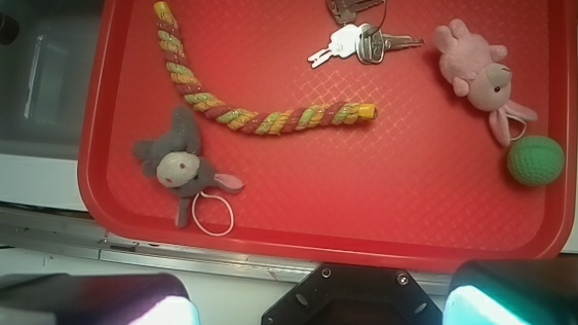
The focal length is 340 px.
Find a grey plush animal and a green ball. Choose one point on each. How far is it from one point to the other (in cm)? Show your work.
Grey plush animal: at (176, 159), depth ≈ 24.7 cm
Green ball: at (534, 159), depth ≈ 26.3 cm
Difference in the image plane ≈ 27.8 cm
Depth difference = 26.3 − 24.7 = 1.6 cm
Distance = √(difference in the image plane² + depth difference²) = √(27.8² + 1.6²) = 27.8 cm
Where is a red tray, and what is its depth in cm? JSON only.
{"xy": [307, 214], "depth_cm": 28.4}
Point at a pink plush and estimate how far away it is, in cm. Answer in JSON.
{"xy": [478, 75], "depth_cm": 26.4}
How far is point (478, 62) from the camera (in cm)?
26.2
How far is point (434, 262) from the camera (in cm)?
26.8
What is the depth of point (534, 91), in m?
0.288
